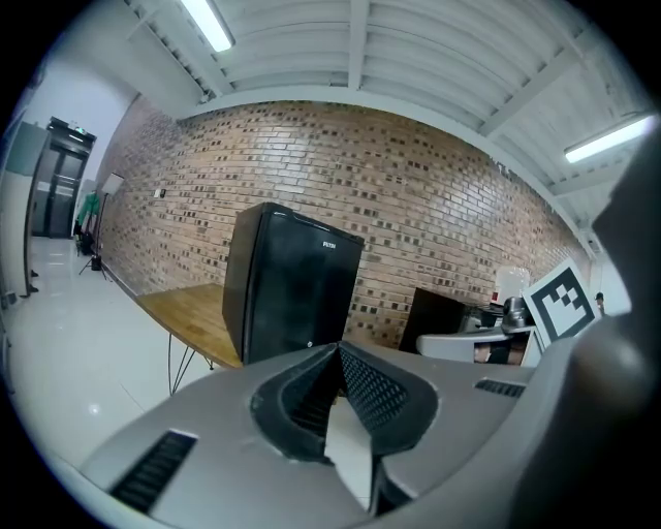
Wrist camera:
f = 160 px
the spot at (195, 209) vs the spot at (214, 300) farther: the spot at (195, 209)
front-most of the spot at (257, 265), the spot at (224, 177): the spot at (257, 265)
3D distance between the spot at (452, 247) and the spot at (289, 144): 60.6 in
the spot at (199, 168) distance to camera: 43.1 in
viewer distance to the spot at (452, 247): 41.3 in
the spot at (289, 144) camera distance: 42.2 in
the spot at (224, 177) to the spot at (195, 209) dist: 15.9 in
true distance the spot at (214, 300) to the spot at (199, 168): 51.4 in
